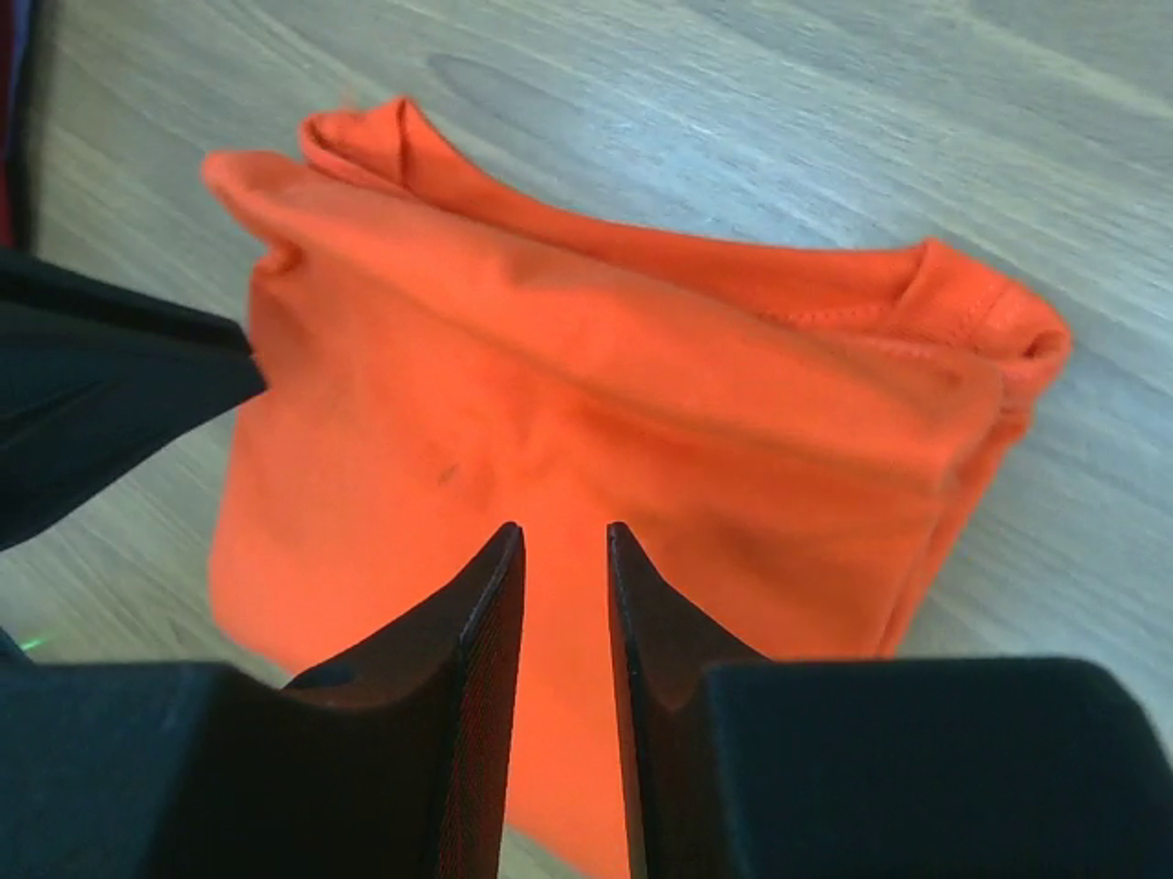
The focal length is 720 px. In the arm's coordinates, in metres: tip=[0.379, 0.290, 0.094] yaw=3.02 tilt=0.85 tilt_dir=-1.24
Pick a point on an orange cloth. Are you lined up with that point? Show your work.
Orange cloth: pixel (572, 431)
Going straight down, the gripper lands at: (665, 488)
Gap right in the picture: about -0.028 m
Gap up in the picture: about 0.016 m
Picture right, in the arm's axes = (cos(yaw), sin(yaw)) = (cos(3.02), sin(3.02)) = (-0.993, 0.121)
Picture up, in the arm's axes = (-sin(yaw), cos(yaw)) = (-0.121, -0.993)
Move = gap right * picture right + gap up * picture up = -0.028 * (-0.993, 0.121) + 0.016 * (-0.121, -0.993) = (0.026, -0.019) m
Target = tip + move = (0.379, 0.290) + (0.026, -0.019) = (0.405, 0.271) m
Length of the move = sqrt(0.026^2 + (-0.019)^2) = 0.032 m
Lined up (within 0.02 m)? 0.032 >= 0.02, so no
